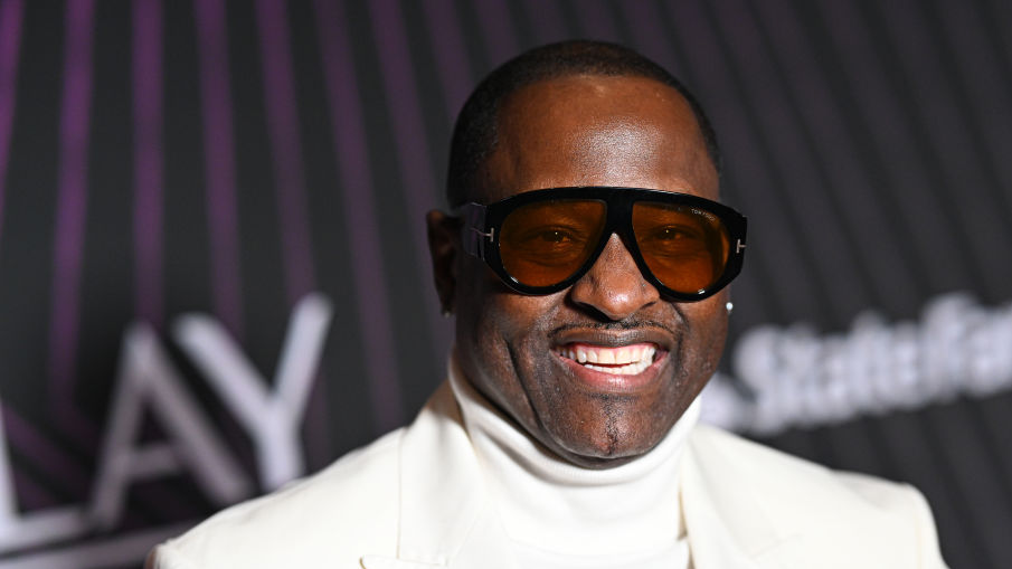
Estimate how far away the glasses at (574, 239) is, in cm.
156.3
